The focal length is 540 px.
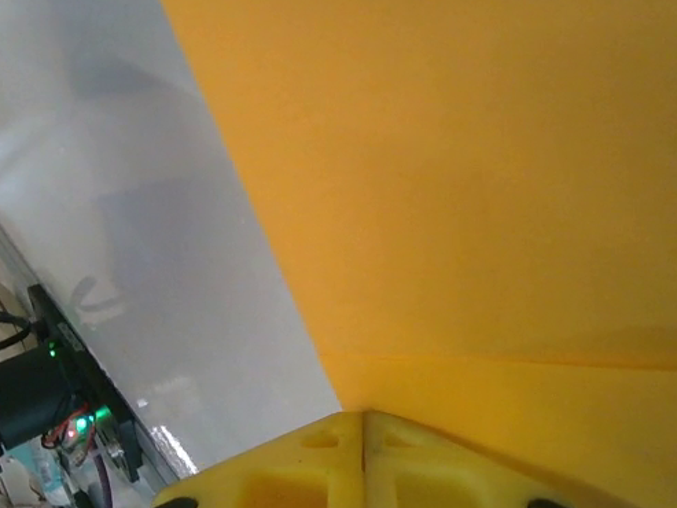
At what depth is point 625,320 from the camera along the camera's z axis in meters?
0.06

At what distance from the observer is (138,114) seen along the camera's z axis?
175mm

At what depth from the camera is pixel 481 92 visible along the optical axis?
66mm

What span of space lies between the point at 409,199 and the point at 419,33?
0.076 feet

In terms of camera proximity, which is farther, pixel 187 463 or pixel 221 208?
pixel 187 463

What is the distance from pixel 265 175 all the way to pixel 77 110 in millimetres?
153

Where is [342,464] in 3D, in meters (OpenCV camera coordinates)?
(0.001, 0.028, 0.073)

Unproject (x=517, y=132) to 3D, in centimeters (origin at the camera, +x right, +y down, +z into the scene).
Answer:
(2.1, -1.5, 6.4)

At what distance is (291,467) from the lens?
0.237ft

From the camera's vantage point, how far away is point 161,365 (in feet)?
0.83

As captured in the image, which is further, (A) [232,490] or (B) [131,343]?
(B) [131,343]

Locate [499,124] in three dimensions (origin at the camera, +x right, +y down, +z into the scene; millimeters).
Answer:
(20, -16, 65)

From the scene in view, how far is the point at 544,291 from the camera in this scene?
68mm

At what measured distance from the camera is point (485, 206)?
0.07 meters

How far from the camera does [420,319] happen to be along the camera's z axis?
0.09 metres

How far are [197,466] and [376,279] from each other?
21.6 cm

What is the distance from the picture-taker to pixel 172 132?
15.9cm

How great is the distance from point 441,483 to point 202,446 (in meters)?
0.20

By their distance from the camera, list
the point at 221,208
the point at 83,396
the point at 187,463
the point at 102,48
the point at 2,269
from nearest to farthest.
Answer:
the point at 221,208, the point at 102,48, the point at 187,463, the point at 83,396, the point at 2,269

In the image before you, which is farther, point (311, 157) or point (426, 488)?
point (311, 157)

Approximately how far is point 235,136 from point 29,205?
1.097ft

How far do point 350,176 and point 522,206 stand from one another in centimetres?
3.2

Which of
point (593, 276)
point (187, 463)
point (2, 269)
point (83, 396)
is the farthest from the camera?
point (2, 269)
